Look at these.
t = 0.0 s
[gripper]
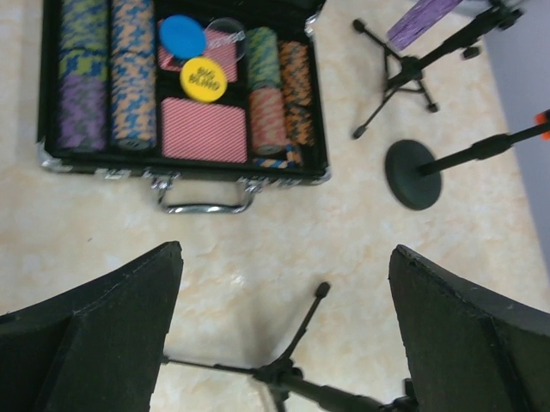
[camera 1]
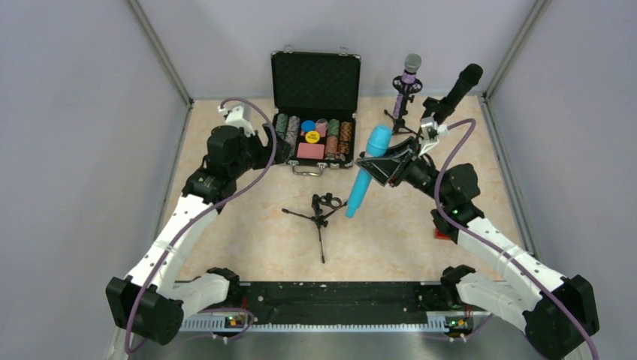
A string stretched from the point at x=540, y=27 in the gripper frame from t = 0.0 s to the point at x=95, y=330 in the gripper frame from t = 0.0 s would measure 939 millimeters.
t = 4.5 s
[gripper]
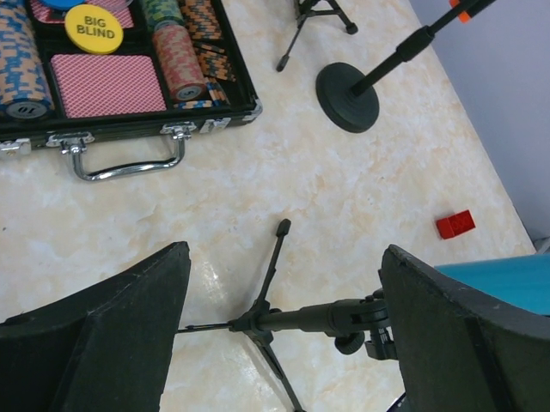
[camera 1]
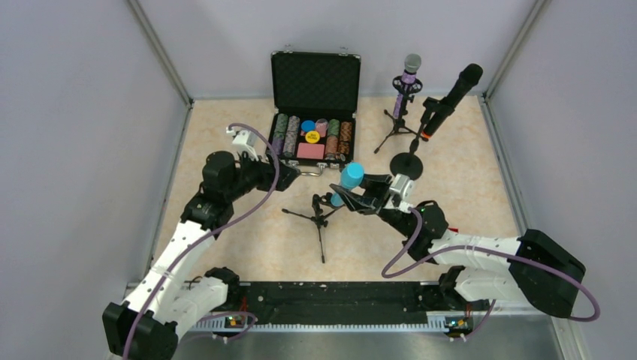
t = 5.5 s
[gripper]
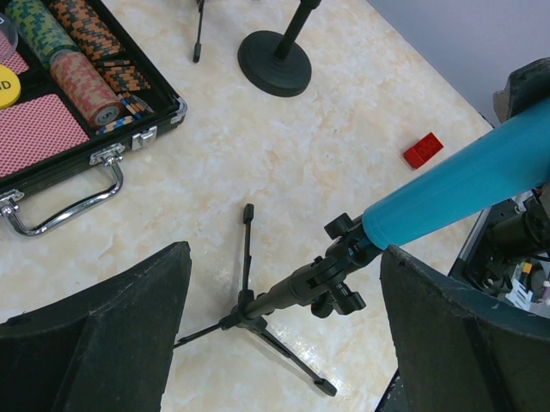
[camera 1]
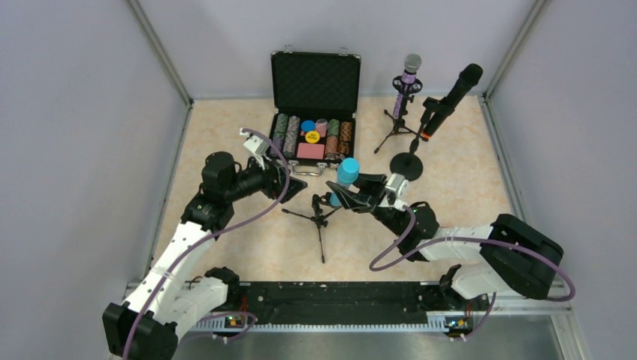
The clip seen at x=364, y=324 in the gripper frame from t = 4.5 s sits 218 millimeters from the camera.
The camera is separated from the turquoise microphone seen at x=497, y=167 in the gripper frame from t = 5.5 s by 167 millimeters.
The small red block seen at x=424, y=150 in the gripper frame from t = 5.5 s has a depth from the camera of 553 millimeters.
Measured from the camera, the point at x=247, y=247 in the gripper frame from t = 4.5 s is 399 millimeters away.
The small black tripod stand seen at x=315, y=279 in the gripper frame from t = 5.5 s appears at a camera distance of 223 millimeters.
